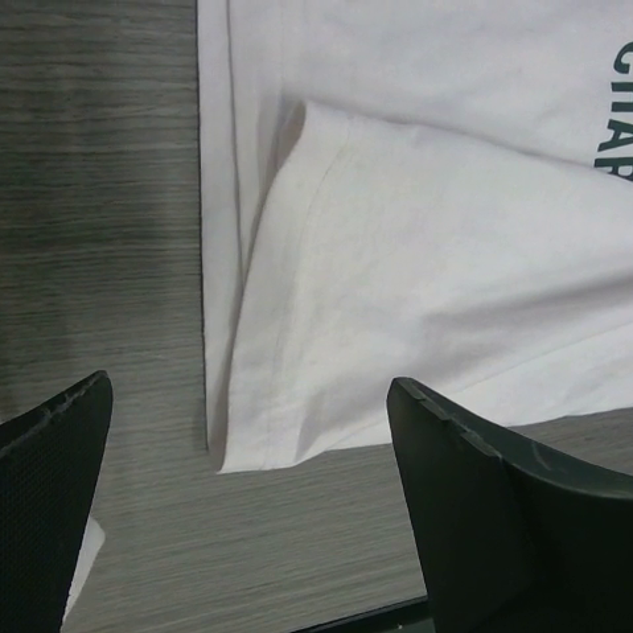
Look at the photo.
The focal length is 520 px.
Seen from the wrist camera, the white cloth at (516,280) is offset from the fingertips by 128 mm to the right.
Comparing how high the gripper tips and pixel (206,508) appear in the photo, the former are higher.
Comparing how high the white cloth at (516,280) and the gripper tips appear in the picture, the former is higher.
